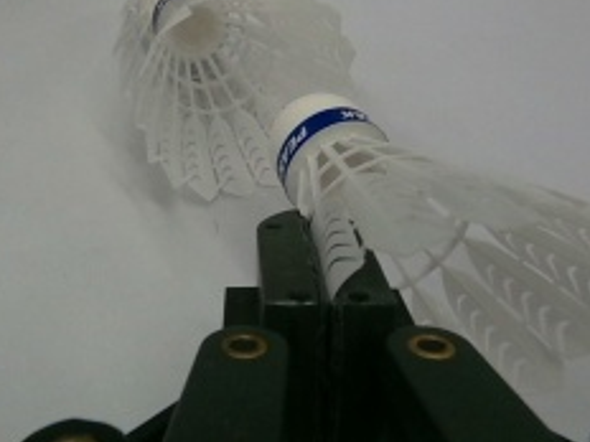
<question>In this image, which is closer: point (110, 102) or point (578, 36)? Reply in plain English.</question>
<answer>Point (110, 102) sits closer.</answer>
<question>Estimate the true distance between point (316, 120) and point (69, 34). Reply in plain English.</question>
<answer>It's about 146 millimeters.</answer>
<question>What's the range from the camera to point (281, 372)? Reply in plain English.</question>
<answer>About 66 millimeters from the camera.</answer>
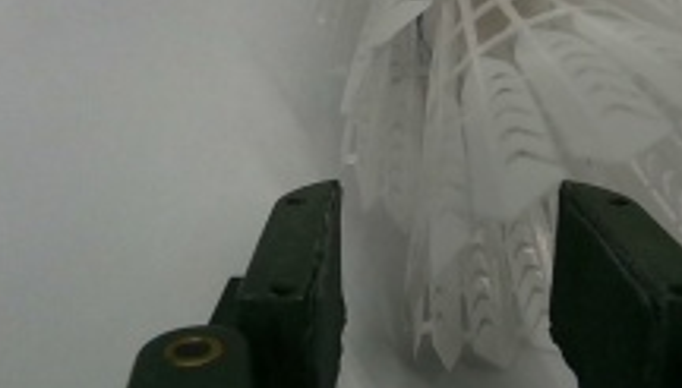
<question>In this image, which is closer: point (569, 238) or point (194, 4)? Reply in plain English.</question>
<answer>Point (569, 238) sits closer.</answer>
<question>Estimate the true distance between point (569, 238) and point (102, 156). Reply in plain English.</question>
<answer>It's about 89 millimeters.</answer>
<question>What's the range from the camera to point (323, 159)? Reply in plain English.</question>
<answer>About 132 millimeters from the camera.</answer>
